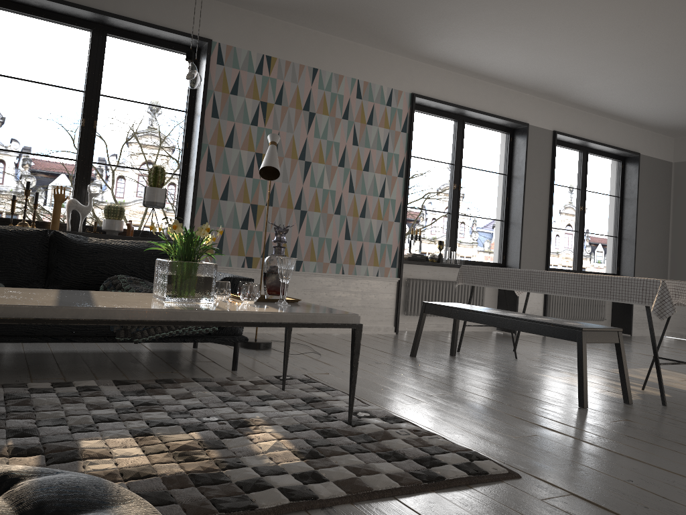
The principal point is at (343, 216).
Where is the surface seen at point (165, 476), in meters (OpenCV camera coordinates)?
(-0.56, 0.81, 1.86)

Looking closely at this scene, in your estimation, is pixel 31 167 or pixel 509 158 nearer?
pixel 509 158

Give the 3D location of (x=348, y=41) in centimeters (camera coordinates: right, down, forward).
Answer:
(6, -181, 613)

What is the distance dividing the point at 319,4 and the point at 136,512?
197 inches

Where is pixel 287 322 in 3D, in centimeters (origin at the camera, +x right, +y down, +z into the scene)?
(-23, 44, 247)

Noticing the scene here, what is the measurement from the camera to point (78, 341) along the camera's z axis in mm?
3215

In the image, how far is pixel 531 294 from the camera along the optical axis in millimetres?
7413

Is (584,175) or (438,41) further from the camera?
(584,175)

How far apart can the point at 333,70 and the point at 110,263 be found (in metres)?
3.18

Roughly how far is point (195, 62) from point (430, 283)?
470cm

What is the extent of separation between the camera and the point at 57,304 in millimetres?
2096

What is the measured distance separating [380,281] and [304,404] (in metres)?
3.38

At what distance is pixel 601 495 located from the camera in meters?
2.07

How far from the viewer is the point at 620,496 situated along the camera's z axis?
2.07 meters

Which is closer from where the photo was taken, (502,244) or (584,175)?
(502,244)

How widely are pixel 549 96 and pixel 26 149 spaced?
31506mm

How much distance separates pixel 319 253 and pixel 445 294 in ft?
6.19

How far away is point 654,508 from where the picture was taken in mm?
1991

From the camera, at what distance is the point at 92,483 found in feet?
3.20

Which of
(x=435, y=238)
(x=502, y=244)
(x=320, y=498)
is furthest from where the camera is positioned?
(x=435, y=238)

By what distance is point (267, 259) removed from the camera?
303cm

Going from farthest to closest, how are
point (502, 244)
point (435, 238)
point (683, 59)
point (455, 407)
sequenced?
point (435, 238)
point (502, 244)
point (683, 59)
point (455, 407)

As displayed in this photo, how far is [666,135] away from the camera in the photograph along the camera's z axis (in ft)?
29.3
